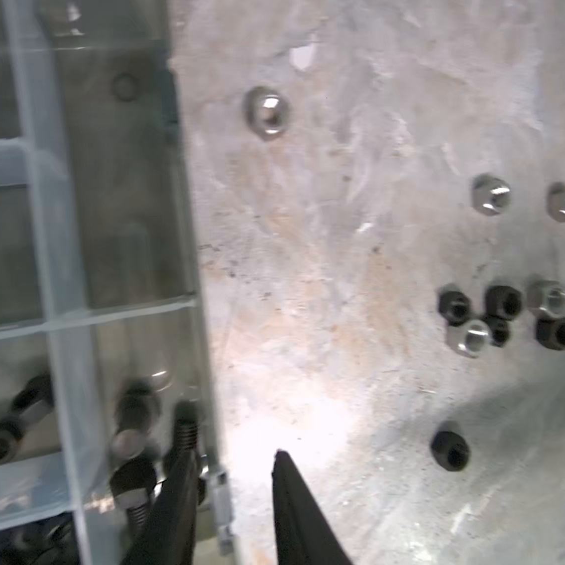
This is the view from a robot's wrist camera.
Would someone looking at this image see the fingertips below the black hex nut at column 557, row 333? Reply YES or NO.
YES

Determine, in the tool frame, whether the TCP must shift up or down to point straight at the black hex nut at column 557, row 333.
down

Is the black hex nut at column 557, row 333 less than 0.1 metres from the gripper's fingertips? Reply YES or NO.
NO

